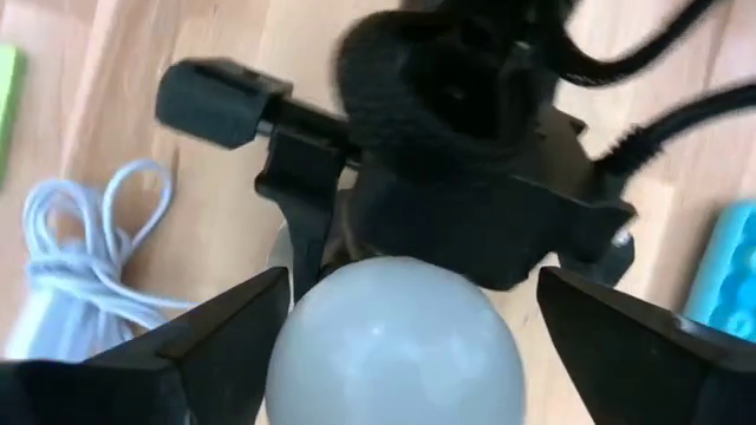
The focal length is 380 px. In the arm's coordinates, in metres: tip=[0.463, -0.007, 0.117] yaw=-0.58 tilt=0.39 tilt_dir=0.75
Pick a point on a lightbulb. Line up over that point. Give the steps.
Lightbulb: at (396, 347)
Going straight down, the gripper lands at: (417, 280)
Gap right in the picture ~ -0.011 m
Gap up in the picture ~ -0.007 m
Picture right, in the arm's axes = (cos(yaw), sin(yaw)) = (cos(-0.58), sin(-0.58)) = (0.836, -0.548)
Picture up, in the arm's axes = (-sin(yaw), cos(yaw)) = (0.548, 0.836)
Move = gap right * picture right + gap up * picture up = -0.011 * (0.836, -0.548) + (-0.007) * (0.548, 0.836) = (-0.013, 0.000) m
New position = tip + move = (0.463, -0.007) + (-0.013, 0.000) = (0.450, -0.007) m
Distance to move = sqrt((-0.013)**2 + 0.000**2) = 0.013 m
Lined up before the move (within 0.02 m)? 0.013 < 0.02, so yes
